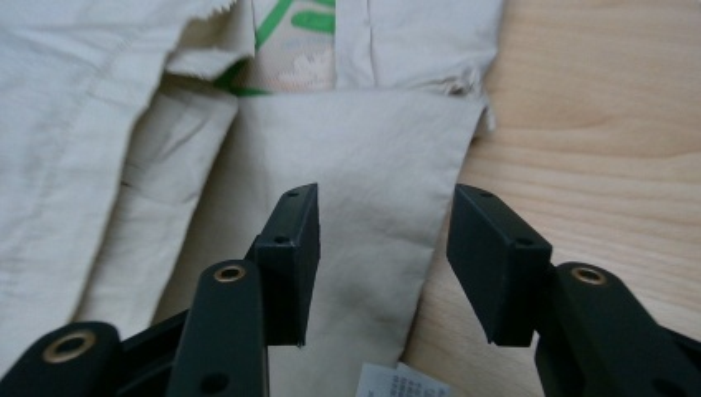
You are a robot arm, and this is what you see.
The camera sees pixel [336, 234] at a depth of 0.135 m.
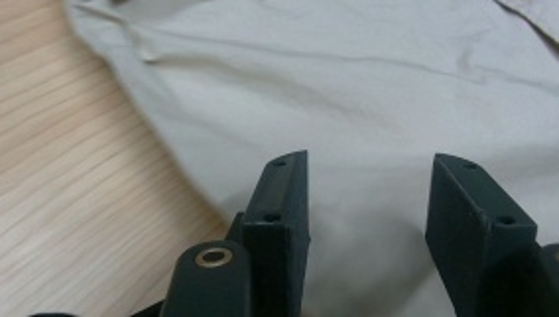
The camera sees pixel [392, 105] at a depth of 0.166 m.
